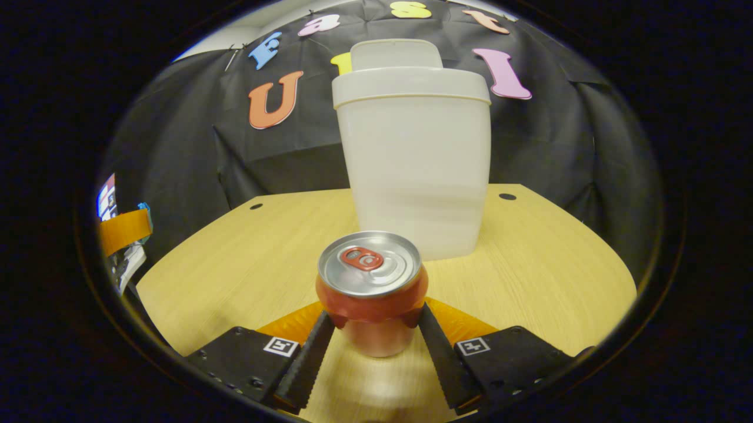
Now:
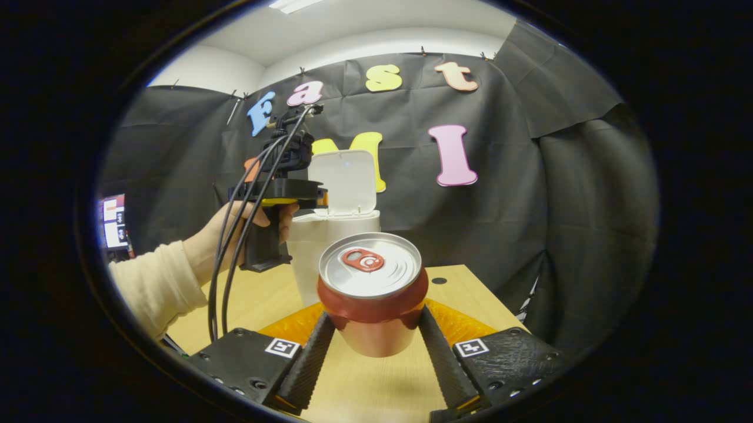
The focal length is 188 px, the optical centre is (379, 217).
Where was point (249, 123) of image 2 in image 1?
[252, 61]
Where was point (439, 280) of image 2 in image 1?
[508, 196]
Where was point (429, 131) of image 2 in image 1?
[473, 50]
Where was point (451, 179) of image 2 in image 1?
[506, 91]
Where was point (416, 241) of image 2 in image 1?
hidden
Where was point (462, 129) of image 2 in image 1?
[507, 55]
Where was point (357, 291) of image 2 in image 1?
moved
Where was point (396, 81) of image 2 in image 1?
[424, 12]
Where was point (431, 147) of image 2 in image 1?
[478, 62]
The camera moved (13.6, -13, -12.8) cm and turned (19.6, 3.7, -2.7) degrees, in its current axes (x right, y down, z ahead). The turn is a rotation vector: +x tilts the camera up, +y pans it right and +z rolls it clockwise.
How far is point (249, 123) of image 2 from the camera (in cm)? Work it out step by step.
Match in image 1: (252, 61)
Lens distortion: too large to triangulate
Estimated depth ≈ 82.1 cm
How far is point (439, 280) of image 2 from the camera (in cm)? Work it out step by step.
Match in image 1: (508, 196)
Lens distortion: too large to triangulate
Estimated depth ≈ 58.4 cm
